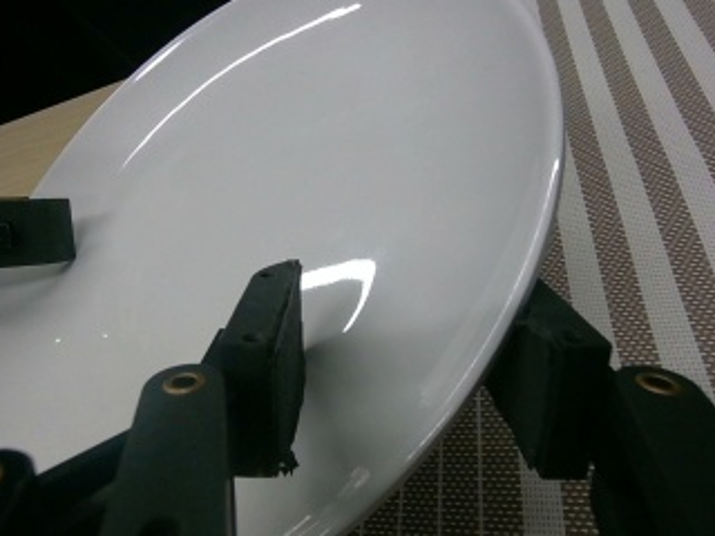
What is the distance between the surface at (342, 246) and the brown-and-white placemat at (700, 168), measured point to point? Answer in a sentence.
The distance is about 16.5 cm.
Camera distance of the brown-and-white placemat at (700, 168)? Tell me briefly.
Somewhere near 19.5 cm.
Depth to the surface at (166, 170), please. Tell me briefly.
Roughly 18.4 cm.
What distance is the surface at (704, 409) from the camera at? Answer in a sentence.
It's 6.1 cm away.
